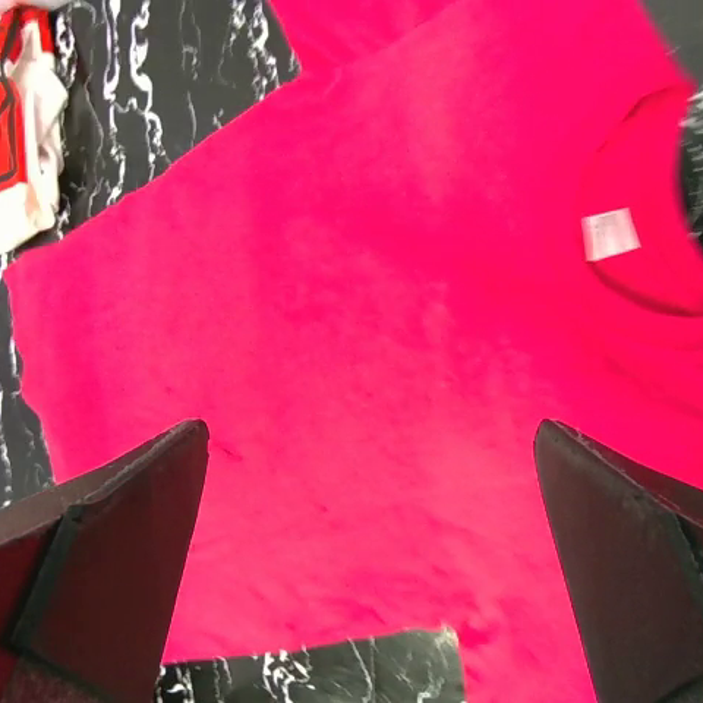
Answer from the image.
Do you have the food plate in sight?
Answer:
No
